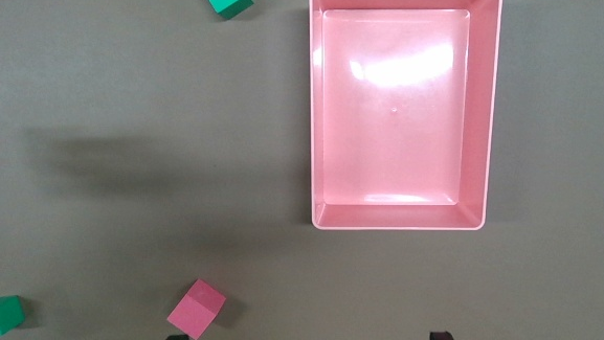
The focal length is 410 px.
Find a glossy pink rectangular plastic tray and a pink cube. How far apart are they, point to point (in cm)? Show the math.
Glossy pink rectangular plastic tray: pixel (405, 52), depth ≈ 60.9 cm
Pink cube: pixel (199, 309), depth ≈ 65.0 cm
Gap in the image plane ≈ 51.4 cm
Depth gap = 65.0 - 60.9 = 4.1 cm
Total distance = sqrt(gap in the image plane^2 + depth gap^2) = sqrt(51.4^2 + 4.1^2) = 51.6 cm
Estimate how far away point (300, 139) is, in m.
0.644
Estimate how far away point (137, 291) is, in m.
0.712
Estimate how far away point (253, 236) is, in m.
0.683
